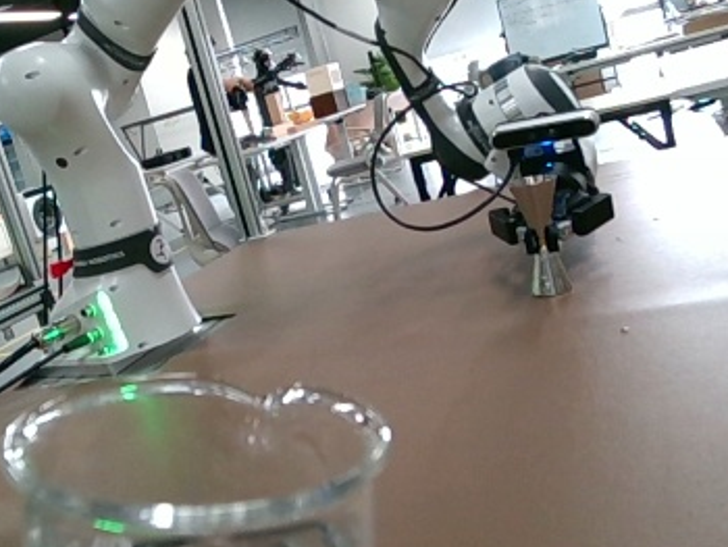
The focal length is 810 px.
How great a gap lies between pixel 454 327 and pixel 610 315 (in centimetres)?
14.9

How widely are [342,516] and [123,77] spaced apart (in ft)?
2.978

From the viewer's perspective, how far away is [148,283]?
0.975 m

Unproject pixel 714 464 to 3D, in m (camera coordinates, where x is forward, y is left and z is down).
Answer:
(0.472, -0.194, 0.106)

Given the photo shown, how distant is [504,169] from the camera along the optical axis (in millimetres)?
904

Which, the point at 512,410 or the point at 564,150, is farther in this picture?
the point at 564,150

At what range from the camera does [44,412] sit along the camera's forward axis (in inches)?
5.51

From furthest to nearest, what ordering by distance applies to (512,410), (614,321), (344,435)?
1. (614,321)
2. (512,410)
3. (344,435)

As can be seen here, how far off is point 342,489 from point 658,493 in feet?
1.250

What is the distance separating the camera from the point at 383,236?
1361 mm

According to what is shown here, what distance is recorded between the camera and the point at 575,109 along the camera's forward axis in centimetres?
90.8

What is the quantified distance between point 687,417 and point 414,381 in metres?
0.231

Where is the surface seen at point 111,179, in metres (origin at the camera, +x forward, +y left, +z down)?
(0.938, 0.303, -0.112)

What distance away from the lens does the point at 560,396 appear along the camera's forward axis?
1.980 ft

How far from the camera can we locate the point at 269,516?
11.7 cm

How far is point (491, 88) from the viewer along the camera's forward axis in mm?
950

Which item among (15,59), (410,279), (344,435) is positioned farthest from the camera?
(410,279)

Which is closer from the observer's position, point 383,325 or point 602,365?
point 602,365

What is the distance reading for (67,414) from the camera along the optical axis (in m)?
0.141

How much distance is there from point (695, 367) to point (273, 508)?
1.769 ft

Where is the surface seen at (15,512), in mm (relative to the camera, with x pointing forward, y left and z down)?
(619, 276, 190)

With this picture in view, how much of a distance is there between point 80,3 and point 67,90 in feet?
0.381
